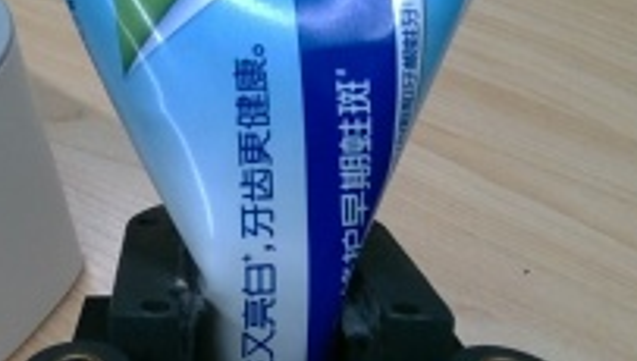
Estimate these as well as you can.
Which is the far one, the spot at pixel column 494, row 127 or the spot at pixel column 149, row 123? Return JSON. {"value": "spot at pixel column 494, row 127"}
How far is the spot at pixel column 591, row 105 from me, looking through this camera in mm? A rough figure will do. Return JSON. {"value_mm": 309}
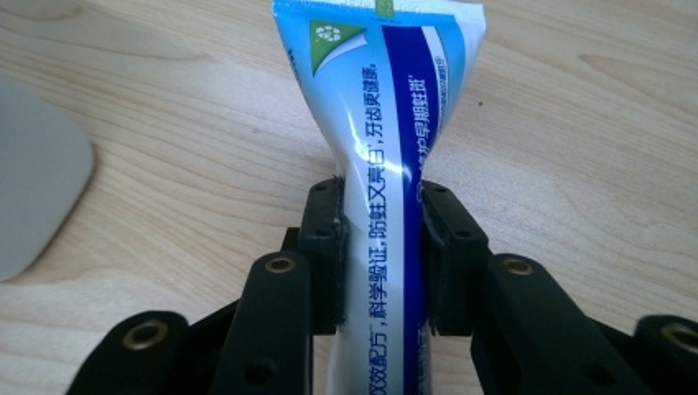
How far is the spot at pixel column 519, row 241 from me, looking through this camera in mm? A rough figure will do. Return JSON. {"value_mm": 139}
